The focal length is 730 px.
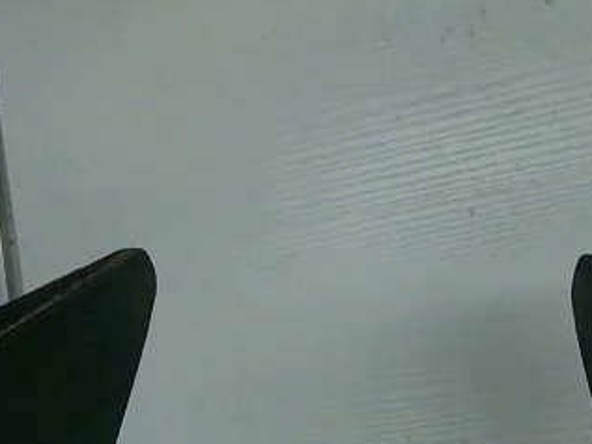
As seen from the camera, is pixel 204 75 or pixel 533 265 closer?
pixel 533 265

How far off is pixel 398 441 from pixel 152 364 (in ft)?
0.401

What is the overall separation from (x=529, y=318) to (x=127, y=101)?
0.216m

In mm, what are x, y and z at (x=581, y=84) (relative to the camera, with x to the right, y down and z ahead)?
(125, -60, 305)

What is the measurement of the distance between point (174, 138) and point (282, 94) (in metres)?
0.058

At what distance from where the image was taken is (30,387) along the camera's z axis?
0.106 meters

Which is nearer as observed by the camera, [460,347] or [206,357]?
[460,347]

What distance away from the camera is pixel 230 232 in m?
0.351

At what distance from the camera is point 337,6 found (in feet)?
1.106

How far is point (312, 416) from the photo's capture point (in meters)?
0.337

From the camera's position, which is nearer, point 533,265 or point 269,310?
point 533,265

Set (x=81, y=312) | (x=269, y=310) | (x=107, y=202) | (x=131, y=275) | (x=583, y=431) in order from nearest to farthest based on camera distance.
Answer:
(x=81, y=312), (x=131, y=275), (x=583, y=431), (x=269, y=310), (x=107, y=202)

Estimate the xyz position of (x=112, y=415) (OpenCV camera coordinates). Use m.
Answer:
(-0.032, 0.034, 0.137)

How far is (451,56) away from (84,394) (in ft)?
0.805

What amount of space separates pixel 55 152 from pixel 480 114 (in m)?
0.210

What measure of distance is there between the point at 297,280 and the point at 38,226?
136 millimetres

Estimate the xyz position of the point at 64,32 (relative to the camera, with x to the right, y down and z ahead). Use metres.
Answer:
(-0.115, -0.095, 0.377)

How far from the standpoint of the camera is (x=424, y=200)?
0.324m

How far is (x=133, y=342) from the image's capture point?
148 millimetres

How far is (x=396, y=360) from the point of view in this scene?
32.7cm

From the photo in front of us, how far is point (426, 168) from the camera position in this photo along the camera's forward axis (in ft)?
1.064

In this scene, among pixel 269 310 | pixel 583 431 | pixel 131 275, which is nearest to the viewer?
pixel 131 275

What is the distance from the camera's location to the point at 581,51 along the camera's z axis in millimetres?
305
